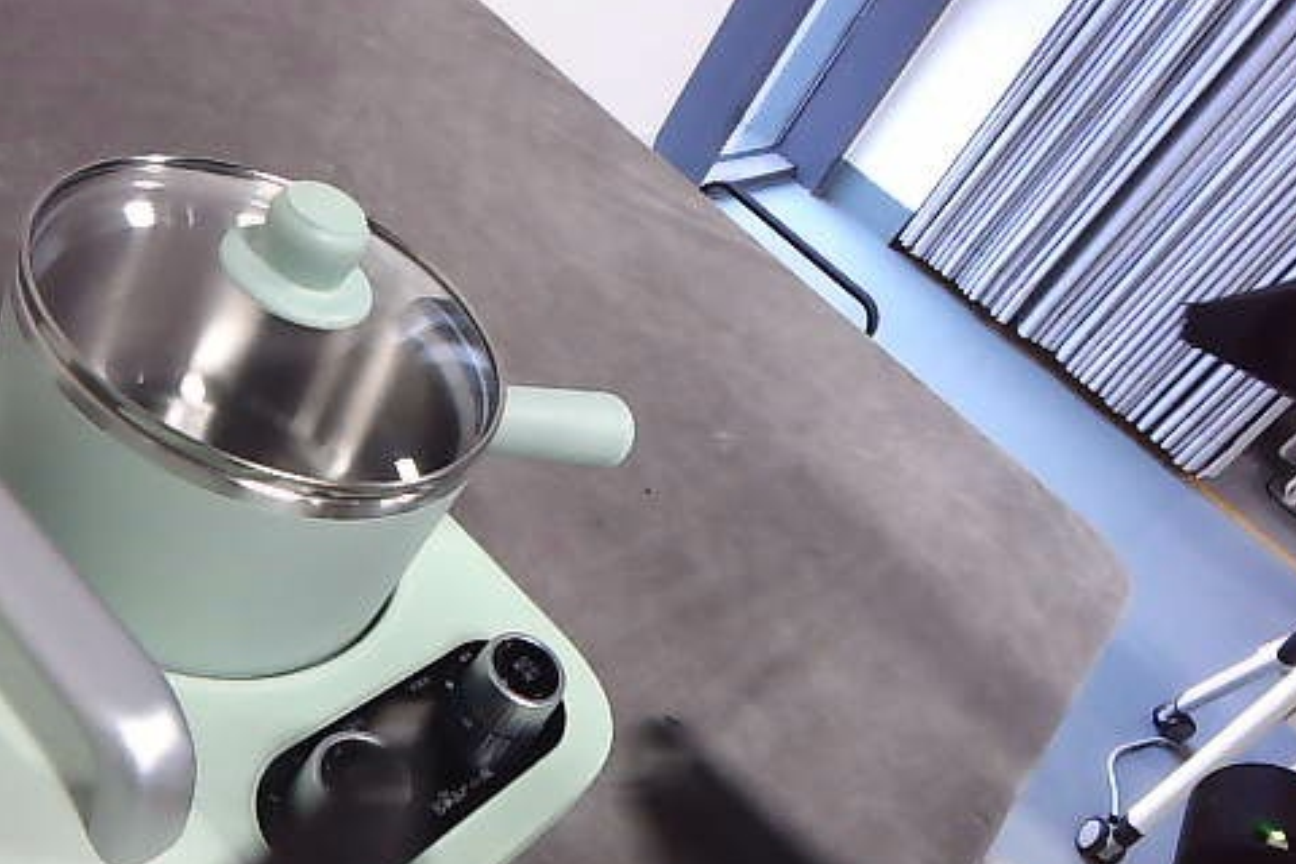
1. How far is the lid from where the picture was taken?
37.1 cm
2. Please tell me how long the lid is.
15.5 cm
